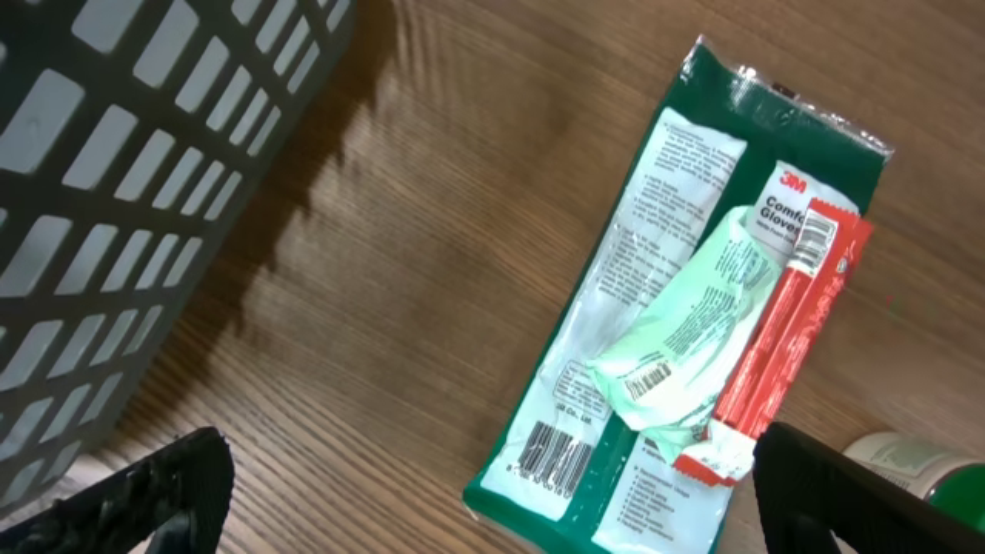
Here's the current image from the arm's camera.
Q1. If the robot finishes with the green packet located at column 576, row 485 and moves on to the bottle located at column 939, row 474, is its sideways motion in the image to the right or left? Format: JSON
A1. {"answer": "right"}

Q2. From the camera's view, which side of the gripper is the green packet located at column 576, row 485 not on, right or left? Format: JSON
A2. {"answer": "left"}

